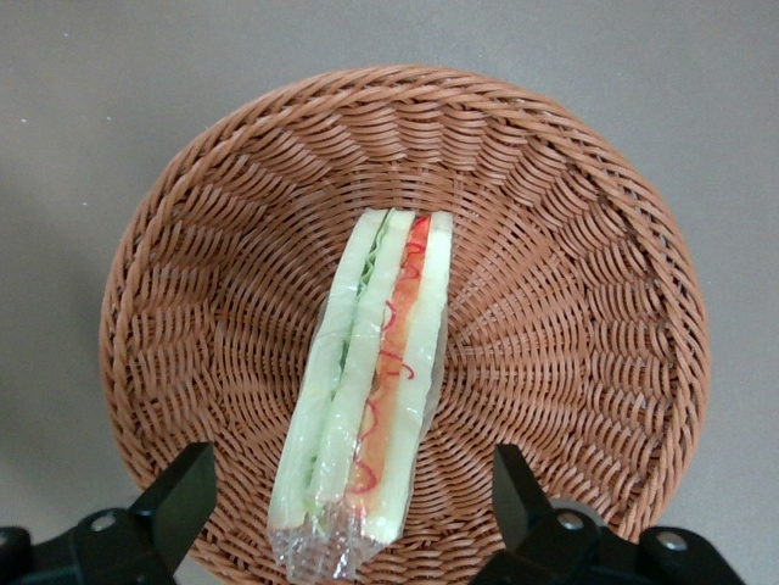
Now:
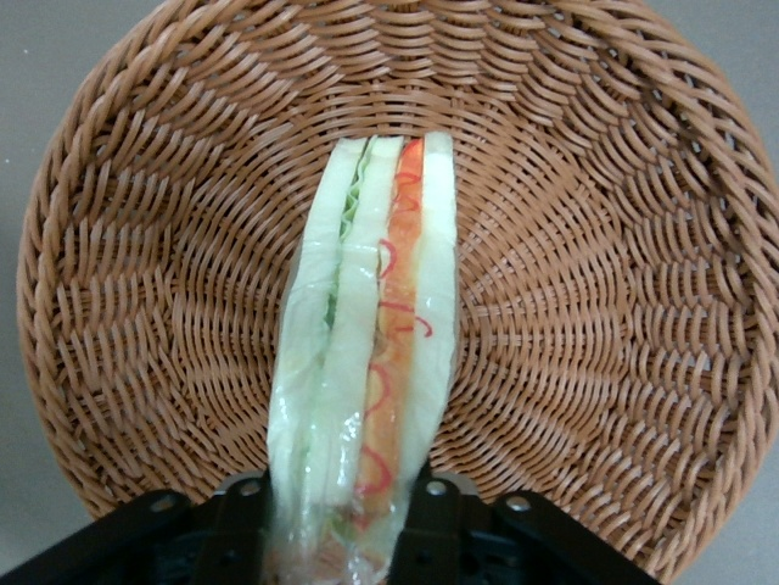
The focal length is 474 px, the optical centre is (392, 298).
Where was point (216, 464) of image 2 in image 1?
[242, 463]
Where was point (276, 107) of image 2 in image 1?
[312, 178]
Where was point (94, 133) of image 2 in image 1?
[174, 202]
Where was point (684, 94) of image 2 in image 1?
[628, 205]
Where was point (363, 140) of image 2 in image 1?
[383, 212]
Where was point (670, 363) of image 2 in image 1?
[616, 400]
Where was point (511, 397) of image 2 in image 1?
[489, 420]
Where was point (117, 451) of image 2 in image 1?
[167, 448]
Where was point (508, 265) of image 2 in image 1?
[491, 315]
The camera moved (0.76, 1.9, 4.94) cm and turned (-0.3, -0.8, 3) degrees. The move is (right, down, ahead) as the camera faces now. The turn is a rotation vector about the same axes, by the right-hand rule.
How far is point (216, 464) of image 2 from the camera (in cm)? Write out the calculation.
Match in image 1: (242, 463)
Lens distortion: small
Corrected for the turn = (242, 463) rotated by (0.3, 0.8, -3) degrees = (258, 467)
Disparity in x = 258 - 216 = 42 px
Pixels from centre = 258 - 392 = -134 px
Depth = (focal length × move right - pixels from centre × move ahead) / disparity = (474 × 0.76 - (-134) × 4.94) / 42 = (360.24 - (-661.96)) / 42 = 1022.2 / 42 = 24.3 cm
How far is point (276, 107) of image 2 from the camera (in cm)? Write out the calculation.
Match in image 1: (312, 178)
Lens distortion: small
Corrected for the turn = (312, 178) rotated by (0.3, 0.8, -3) degrees = (312, 180)
Disparity in y = 180 - 107 = 73 px
Pixels from centre = 180 - 298 = -118 px
Depth = (focal length × move down - pixels from centre × move ahead) / disparity = (474 × 1.9 - (-118) × 4.94) / 73 = (900.6 - (-582.92)) / 73 = 1483.52 / 73 = 20.3 cm
